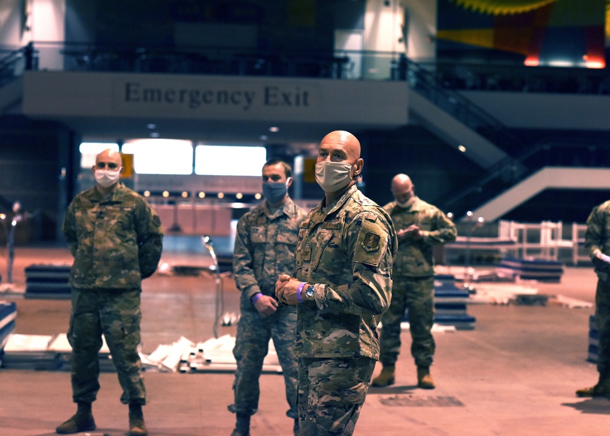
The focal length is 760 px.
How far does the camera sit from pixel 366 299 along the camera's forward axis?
3.23 meters

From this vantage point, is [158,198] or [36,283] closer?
[36,283]

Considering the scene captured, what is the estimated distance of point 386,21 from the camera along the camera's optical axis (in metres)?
23.4

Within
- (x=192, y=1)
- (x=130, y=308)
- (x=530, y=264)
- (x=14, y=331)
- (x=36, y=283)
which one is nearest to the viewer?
(x=130, y=308)

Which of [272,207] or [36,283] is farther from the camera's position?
[36,283]

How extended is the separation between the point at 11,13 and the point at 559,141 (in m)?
16.5

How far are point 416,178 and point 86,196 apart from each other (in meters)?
19.8

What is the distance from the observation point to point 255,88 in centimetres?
2058

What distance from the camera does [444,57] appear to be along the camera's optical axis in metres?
25.0

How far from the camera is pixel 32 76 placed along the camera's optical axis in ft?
65.3

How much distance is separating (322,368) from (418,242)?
3.69 meters

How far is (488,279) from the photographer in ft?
50.8

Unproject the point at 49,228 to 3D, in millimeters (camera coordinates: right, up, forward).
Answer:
(-8162, -341, 24203)

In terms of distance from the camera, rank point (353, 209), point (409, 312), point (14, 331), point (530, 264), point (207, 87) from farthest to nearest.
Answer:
point (207, 87) > point (530, 264) > point (14, 331) > point (409, 312) > point (353, 209)

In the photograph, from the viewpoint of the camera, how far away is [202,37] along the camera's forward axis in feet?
83.5

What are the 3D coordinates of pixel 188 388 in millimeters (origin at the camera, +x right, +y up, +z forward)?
(-1021, -1489, 6613)

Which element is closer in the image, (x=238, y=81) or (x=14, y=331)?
(x=14, y=331)

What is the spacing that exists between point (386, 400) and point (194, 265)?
398 inches

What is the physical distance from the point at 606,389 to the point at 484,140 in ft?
52.9

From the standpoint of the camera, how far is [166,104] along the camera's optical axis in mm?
20422

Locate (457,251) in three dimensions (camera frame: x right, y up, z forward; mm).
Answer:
(4223, -936, 20922)

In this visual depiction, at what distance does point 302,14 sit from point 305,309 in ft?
75.7

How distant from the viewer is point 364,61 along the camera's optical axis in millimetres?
20922
